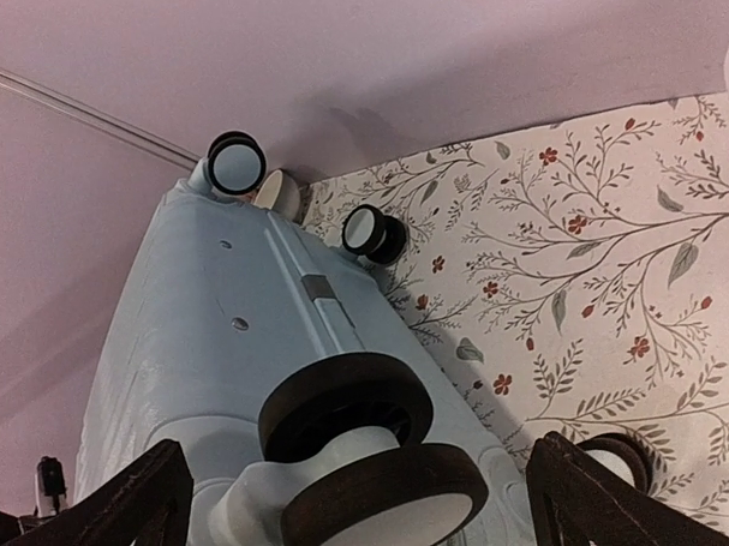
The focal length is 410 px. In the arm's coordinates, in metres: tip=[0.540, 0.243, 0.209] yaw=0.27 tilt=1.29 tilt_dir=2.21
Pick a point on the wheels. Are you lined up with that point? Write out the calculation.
Wheels: pixel (352, 414)
Going straight down, the gripper lands at: (618, 464)
Gap right in the image: about -0.006 m
Gap up in the image: about 0.016 m
Image right, in the arm's axes = (cos(yaw), sin(yaw)) = (cos(0.27), sin(0.27)) = (0.964, 0.267)
Image up, in the arm's axes = (-sin(yaw), cos(yaw)) = (-0.267, 0.964)
Move = gap right * image right + gap up * image up = -0.006 * (0.964, 0.267) + 0.016 * (-0.267, 0.964) = (-0.010, 0.014) m
New position = tip + move = (0.540, 0.243) + (-0.010, 0.014) = (0.530, 0.257) m
Length of the move = sqrt((-0.010)^2 + 0.014^2) = 0.017 m
Lined up (within 0.02 m)? 0.017 < 0.02, so yes
